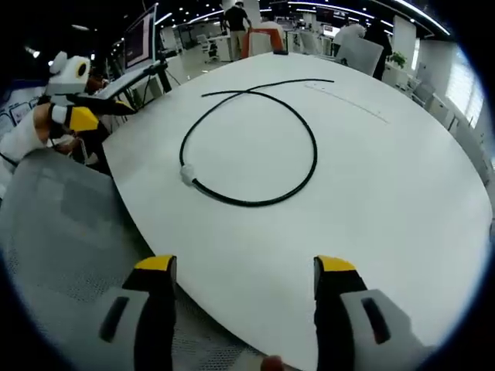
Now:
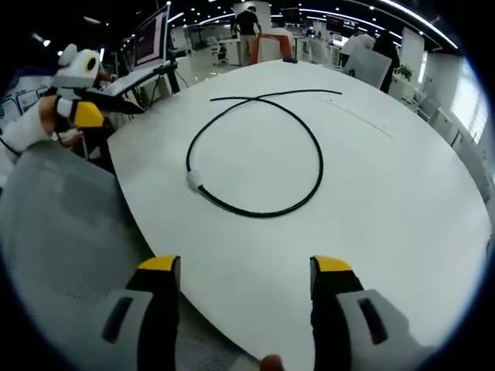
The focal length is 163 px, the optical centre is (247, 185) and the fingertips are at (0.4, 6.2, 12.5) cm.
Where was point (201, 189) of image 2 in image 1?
[195, 182]
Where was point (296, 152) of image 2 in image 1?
[289, 141]
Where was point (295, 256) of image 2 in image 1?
[291, 244]
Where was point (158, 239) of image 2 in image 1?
[155, 236]
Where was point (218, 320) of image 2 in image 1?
[222, 317]
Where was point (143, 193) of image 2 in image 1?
[139, 191]
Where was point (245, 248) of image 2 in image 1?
[240, 238]
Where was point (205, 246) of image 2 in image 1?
[201, 239]
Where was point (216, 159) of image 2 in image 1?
[209, 152]
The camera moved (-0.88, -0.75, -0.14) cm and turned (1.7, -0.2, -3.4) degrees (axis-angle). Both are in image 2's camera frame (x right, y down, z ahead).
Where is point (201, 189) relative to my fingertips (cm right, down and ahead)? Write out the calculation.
Match in image 1: (195, 182)
Lens distortion: small
With the camera's turn undone = (195, 182) rotated by (-1.7, 0.2, 3.4) degrees = (196, 184)
Disparity in x = 196 - 201 = -5 px, too small to triangulate
Estimated depth ~ 24.0 cm
Right of the camera ~ -6.9 cm
Down from the camera ~ 0.5 cm
From the fingertips = (right, down, depth) - fingertips = (-6.9, 0.5, 24.0) - (0.4, 6.2, 12.5) = (-7.3, -5.7, 11.5) cm
Between the fingers? no
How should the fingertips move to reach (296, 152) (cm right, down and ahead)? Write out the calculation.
Match in image 1: (289, 141)
Lens distortion: small
With the camera's turn undone = (289, 141) rotated by (-1.7, 0.2, 3.4) degrees = (292, 149)
Disparity in x = 292 - 296 = -4 px, too small to triangulate
Estimated depth ~ 28.6 cm
Right of the camera ~ 9.1 cm
Down from the camera ~ -6.1 cm
From the fingertips = (right, down, depth) - fingertips = (9.1, -6.1, 28.6) - (0.4, 6.2, 12.5) = (8.7, -12.3, 16.1) cm
Between the fingers? no
